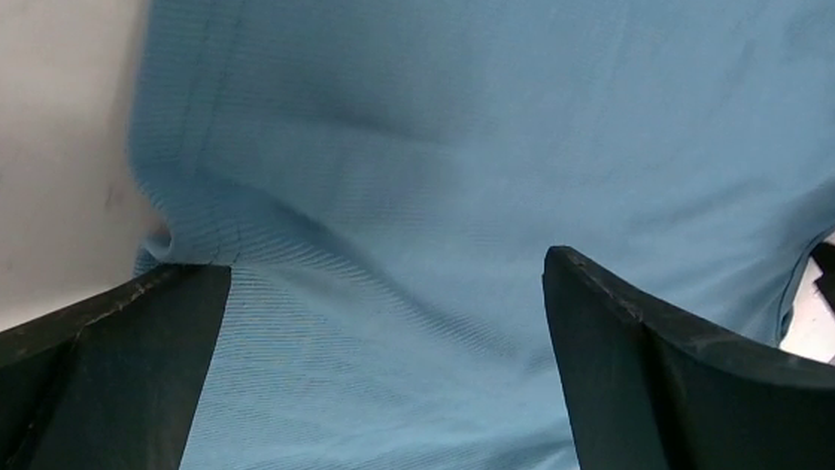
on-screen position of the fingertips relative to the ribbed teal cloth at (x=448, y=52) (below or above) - below
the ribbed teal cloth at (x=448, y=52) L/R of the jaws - right
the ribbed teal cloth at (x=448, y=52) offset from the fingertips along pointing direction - 4.0 centimetres
